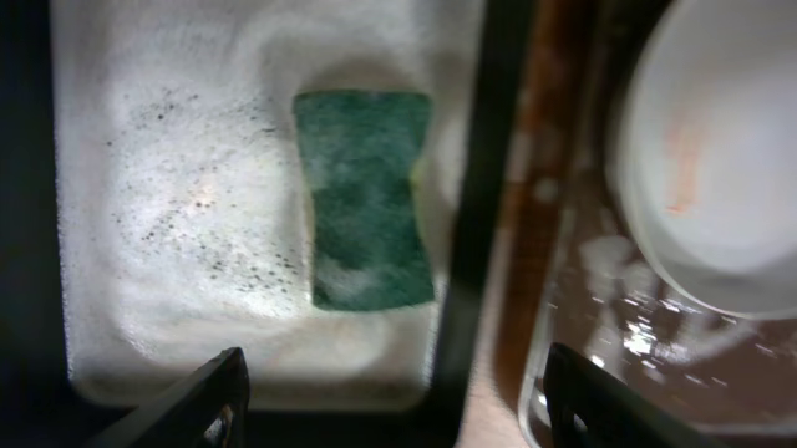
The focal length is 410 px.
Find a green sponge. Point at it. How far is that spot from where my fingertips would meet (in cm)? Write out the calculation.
Where the fingertips would meet: pixel (396, 367), depth ≈ 9.5 cm
Green sponge: pixel (361, 126), depth ≈ 15.4 cm
Forward = object depth − fingertip depth = 15.4 − 9.5 = 5.9 cm
Right of the fingertips ≈ -1.4 cm
Down from the fingertips ≈ -7.1 cm
Total distance = √(forward² + right² + down²) = √(5.9² + (-1.4)² + (-7.1)²) = 9.3 cm
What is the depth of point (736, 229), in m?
0.220
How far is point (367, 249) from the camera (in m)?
0.165
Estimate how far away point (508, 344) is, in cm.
22.0
